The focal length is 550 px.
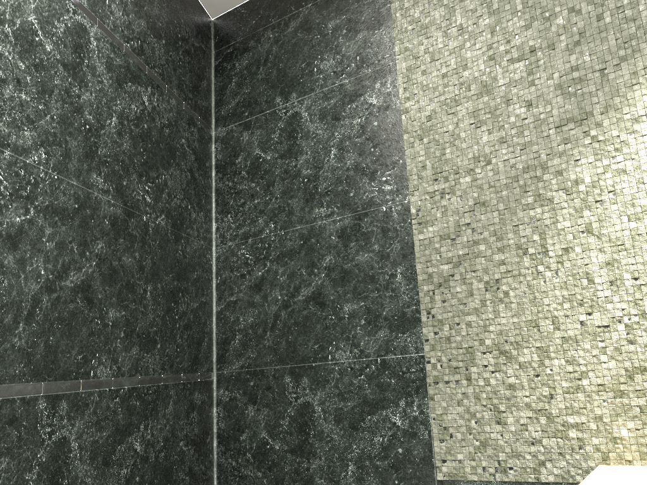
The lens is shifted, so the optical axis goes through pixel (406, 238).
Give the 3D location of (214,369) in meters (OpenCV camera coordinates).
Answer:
(-0.83, 0.57, 2.39)

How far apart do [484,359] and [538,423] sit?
25cm

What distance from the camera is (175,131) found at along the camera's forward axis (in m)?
2.24

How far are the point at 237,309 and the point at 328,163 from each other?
747 millimetres

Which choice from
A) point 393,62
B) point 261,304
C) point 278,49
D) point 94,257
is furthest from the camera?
point 278,49

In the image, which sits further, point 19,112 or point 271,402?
point 271,402

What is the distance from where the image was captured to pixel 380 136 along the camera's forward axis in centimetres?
212

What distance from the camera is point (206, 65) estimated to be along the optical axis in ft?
8.61

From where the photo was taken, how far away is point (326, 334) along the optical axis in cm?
211

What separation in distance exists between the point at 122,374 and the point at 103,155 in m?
0.69

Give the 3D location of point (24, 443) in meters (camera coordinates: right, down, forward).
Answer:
(-0.90, 0.48, 1.30)

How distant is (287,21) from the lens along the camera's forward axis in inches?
97.6

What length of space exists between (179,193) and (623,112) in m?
1.67

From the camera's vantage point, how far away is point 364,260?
2.07 meters

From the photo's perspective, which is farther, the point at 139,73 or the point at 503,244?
the point at 139,73

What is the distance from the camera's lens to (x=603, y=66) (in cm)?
171

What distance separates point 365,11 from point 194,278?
1301mm

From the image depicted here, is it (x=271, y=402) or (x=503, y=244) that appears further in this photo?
(x=271, y=402)

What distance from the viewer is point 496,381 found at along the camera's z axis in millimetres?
1741

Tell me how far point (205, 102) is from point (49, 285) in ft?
4.50

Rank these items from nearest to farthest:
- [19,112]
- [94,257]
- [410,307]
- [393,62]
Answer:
[19,112]
[94,257]
[410,307]
[393,62]

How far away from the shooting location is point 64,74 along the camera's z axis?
5.15ft

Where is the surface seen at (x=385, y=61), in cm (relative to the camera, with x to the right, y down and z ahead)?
(-8, -69, 216)
